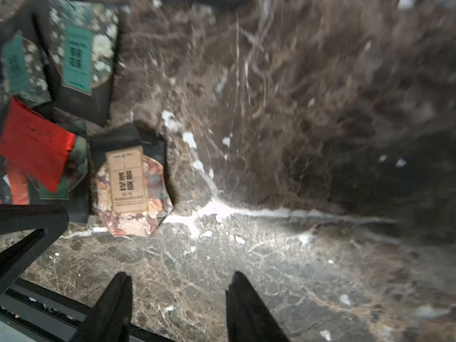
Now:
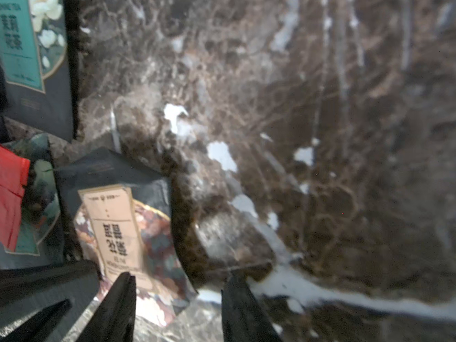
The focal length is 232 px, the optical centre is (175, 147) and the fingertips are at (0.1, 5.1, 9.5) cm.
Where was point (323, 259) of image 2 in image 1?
[232, 192]
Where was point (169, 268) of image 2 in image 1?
[158, 193]
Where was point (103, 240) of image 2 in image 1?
[116, 183]
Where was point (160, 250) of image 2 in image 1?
[155, 183]
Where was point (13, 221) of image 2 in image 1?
[56, 173]
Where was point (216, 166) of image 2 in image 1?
[186, 145]
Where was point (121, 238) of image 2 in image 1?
[131, 178]
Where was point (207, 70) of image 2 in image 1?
[186, 96]
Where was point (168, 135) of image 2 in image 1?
[163, 127]
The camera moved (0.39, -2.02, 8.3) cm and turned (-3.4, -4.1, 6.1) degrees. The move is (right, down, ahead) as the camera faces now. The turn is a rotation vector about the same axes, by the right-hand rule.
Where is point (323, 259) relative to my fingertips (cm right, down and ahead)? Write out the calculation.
In image 1: (232, 192)
Lens distortion: small
Without the rotation = (232, 192) rotated by (3.4, 4.1, -6.1) degrees = (253, 171)
Shift in y = 171 - 259 = -88 px
Pixels from centre = 171 - 147 = 24 px
Depth = (focal length × move down - pixels from centre × move ahead) / shift = (232 × (-2.02) - 24 × 8.3) / (-88) = (-468.64 - 199.2) / (-88) = -667.84 / (-88) = 7.6 cm
Right of the camera ≈ 4.9 cm
Down from the camera ≈ 3.4 cm
Offset = (right, down, depth) - fingertips = (4.9, 3.4, 7.6) - (0.1, 5.1, 9.5) = (4.8, -1.7, -1.9) cm
Between the fingers? no
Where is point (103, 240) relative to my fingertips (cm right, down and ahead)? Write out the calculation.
In image 1: (116, 183)
Lens distortion: small
Without the rotation = (116, 183) rotated by (3.4, 4.1, -6.1) degrees = (137, 174)
Shift in y = 174 - 240 = -66 px
Pixels from centre = 174 - 147 = 27 px
Depth = (focal length × move down - pixels from centre × move ahead) / shift = (232 × (-2.02) - 27 × 8.3) / (-66) = (-468.64 - 224.1) / (-66) = -692.74 / (-66) = 10.5 cm
Right of the camera ≈ -3.3 cm
Down from the camera ≈ 3.9 cm
Offset = (right, down, depth) - fingertips = (-3.3, 3.9, 10.5) - (0.1, 5.1, 9.5) = (-3.4, -1.2, 1.0) cm
Between the fingers? maybe
